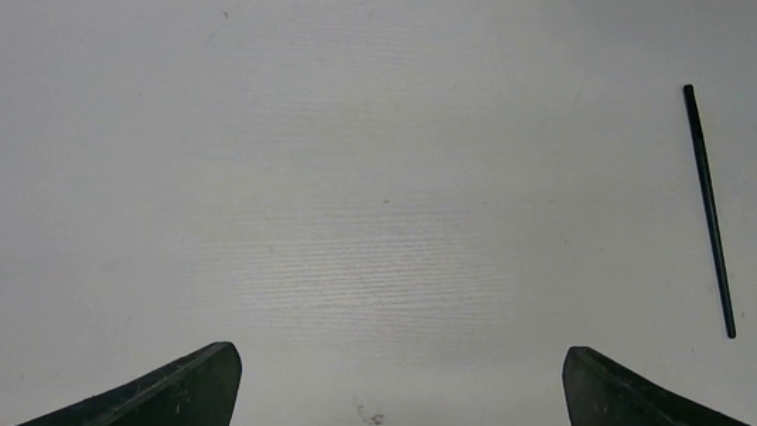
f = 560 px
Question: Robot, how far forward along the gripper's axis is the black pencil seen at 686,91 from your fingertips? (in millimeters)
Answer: The black pencil seen at 686,91 lies ahead of the gripper tips, along the gripper axis, by 241 mm.

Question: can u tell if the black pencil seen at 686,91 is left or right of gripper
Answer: The black pencil seen at 686,91 lies to the gripper's right.

